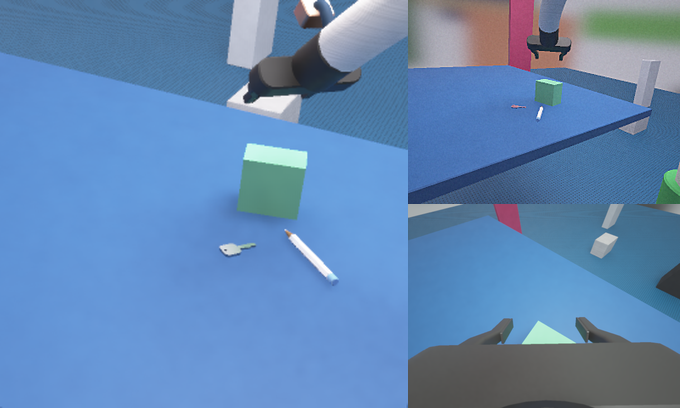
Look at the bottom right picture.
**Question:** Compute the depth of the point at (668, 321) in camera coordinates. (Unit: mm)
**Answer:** 283 mm

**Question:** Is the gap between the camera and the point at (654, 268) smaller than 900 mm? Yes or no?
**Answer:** no

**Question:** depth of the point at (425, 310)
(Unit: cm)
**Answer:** 30.6 cm

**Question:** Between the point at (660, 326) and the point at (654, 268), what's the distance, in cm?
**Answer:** 186.4 cm

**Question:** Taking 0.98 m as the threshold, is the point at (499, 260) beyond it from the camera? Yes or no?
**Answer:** no

